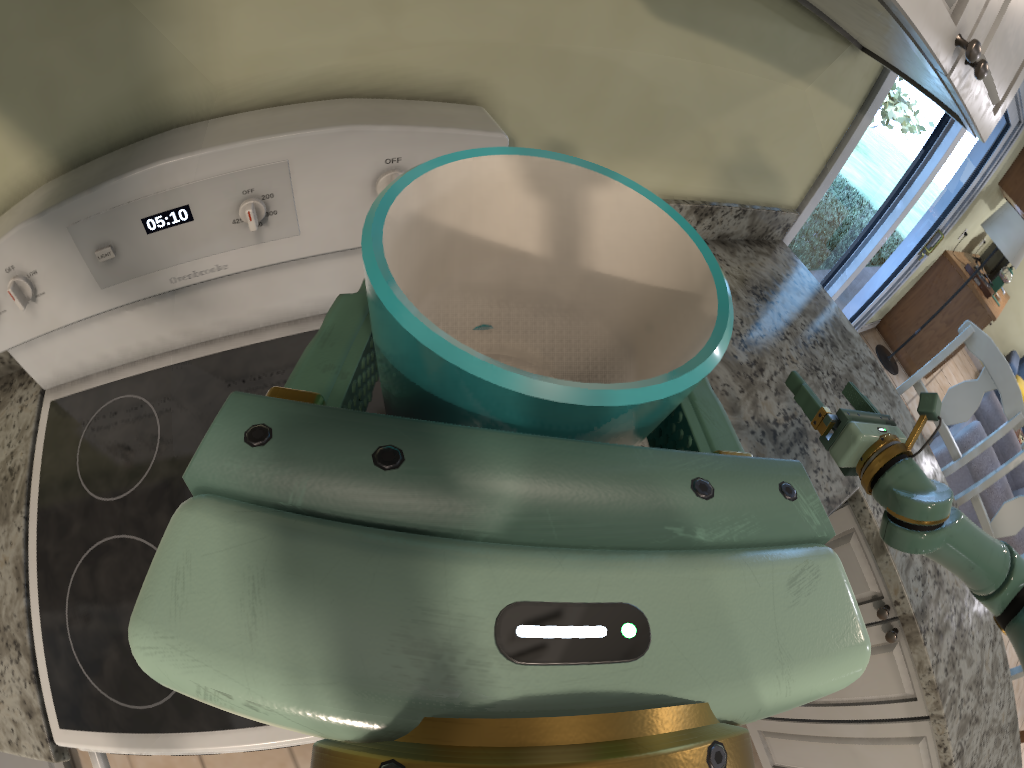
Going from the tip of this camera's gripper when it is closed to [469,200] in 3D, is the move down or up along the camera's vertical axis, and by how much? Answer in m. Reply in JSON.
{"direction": "up", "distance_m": 0.020}

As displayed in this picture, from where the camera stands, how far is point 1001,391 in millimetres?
717

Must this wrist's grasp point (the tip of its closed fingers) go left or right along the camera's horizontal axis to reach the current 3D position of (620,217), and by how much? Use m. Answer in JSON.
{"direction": "right", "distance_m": 0.028}

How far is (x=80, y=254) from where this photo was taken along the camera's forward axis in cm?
29.4

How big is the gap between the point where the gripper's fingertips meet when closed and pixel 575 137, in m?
0.549

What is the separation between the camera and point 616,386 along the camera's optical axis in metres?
0.066

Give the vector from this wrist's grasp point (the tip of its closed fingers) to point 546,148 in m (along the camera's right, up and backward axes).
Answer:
(0.049, 0.318, -0.425)

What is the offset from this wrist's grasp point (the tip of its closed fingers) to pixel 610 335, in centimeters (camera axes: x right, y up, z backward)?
(3.0, -1.4, 1.2)

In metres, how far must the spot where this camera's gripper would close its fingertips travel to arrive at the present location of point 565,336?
0.022

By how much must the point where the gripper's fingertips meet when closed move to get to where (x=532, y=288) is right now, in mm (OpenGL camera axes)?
(5, 2, 5)

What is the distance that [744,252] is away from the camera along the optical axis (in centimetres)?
89.5

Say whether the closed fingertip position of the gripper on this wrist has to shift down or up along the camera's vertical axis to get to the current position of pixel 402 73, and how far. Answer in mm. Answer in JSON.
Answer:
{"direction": "up", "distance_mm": 333}

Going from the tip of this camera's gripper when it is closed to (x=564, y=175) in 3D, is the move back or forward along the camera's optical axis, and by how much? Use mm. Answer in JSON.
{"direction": "back", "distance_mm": 41}

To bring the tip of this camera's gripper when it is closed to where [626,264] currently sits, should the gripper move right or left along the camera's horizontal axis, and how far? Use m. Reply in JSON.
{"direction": "right", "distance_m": 0.031}

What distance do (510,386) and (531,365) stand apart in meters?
0.113

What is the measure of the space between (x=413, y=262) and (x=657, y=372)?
71mm

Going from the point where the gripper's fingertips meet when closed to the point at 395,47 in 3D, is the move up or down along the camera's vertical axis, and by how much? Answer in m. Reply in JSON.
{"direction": "up", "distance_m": 0.349}

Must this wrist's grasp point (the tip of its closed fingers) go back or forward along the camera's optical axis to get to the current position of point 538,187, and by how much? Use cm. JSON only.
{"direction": "back", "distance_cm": 3.7}

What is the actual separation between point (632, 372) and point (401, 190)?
0.083 meters

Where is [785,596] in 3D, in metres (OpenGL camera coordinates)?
(0.041, -0.032, -0.051)
